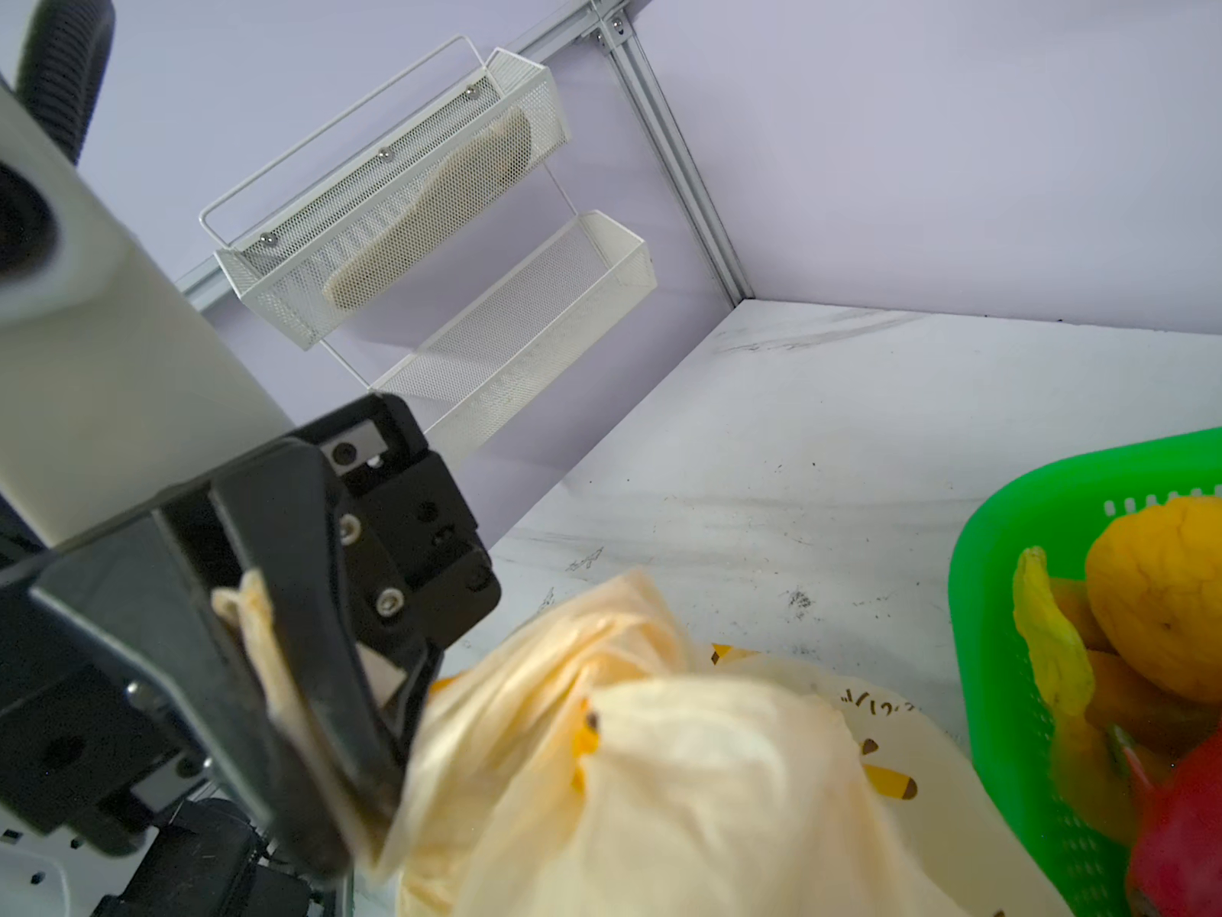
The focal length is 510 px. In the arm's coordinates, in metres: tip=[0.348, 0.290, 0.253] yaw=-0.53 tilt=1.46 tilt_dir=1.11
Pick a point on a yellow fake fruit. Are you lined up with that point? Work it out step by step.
Yellow fake fruit: pixel (1221, 613)
Where the gripper would land if lowered vertically: below the image
Gap right in the image ≈ 0.134 m
Gap up in the image ≈ 0.056 m
Image right, in the arm's axes = (cos(yaw), sin(yaw)) = (cos(-0.53), sin(-0.53)) = (0.863, -0.506)
Image up, in the arm's axes = (-sin(yaw), cos(yaw)) = (0.506, 0.863)
Move = gap right · image right + gap up · image up = 0.134 · (0.863, -0.506) + 0.056 · (0.506, 0.863) = (0.144, -0.019) m
Target = tip + move = (0.348, 0.290) + (0.144, -0.019) = (0.492, 0.271) m
Length of the move = √(0.144² + (-0.019)²) = 0.145 m
Lined up (within 0.02 m)? 0.145 ≥ 0.02, so no
